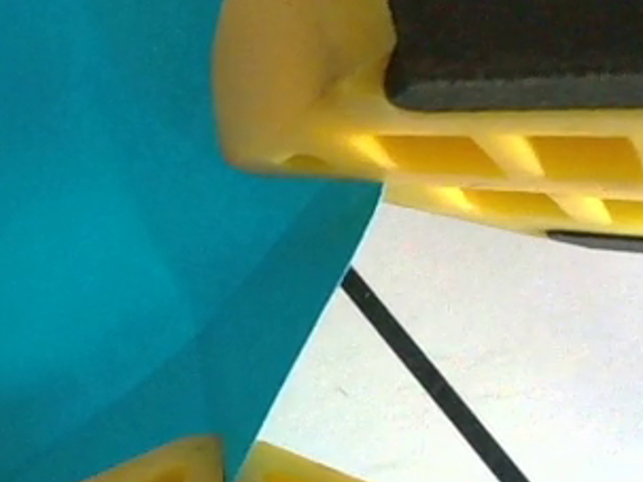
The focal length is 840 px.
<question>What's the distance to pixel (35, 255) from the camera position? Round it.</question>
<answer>13cm</answer>
